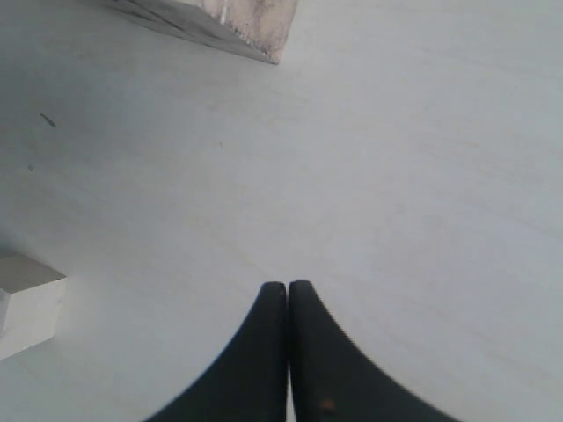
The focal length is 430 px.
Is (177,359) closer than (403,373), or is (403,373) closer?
(403,373)

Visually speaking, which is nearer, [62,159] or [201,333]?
[201,333]

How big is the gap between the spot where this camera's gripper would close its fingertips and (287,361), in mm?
18

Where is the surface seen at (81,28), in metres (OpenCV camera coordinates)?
(-0.115, -0.096, 0.254)

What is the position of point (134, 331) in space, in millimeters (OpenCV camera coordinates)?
(-84, 79, 252)

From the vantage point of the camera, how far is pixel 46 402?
0.277 m

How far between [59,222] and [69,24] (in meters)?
0.118

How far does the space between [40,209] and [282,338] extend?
0.769 feet

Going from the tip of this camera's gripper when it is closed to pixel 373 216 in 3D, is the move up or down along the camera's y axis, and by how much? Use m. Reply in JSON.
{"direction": "up", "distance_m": 0.023}

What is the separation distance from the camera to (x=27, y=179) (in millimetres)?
273

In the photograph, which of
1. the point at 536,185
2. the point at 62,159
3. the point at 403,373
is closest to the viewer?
the point at 536,185

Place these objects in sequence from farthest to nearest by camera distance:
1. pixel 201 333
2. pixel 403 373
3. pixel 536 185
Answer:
1. pixel 201 333
2. pixel 403 373
3. pixel 536 185

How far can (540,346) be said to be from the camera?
185 millimetres

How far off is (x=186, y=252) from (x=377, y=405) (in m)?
0.187

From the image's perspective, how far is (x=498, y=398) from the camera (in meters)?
0.191

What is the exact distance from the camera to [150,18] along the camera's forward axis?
20.2 cm

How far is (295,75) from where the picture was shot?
0.214m

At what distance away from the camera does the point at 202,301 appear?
23.7cm

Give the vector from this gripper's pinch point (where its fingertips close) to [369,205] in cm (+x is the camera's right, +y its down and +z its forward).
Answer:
(4.1, -2.8, 8.5)

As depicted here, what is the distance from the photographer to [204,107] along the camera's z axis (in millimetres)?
231

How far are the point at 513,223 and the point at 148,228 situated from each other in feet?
0.603

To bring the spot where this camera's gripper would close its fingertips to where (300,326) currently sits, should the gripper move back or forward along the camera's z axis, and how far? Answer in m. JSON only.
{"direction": "back", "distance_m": 0.029}

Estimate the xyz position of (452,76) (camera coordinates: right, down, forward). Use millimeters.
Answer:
(76, -51, 191)

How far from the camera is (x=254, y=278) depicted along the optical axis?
22.6 centimetres

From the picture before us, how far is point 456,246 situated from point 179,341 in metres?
0.154

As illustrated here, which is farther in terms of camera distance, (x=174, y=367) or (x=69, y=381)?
(x=69, y=381)

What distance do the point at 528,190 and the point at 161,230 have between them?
182mm
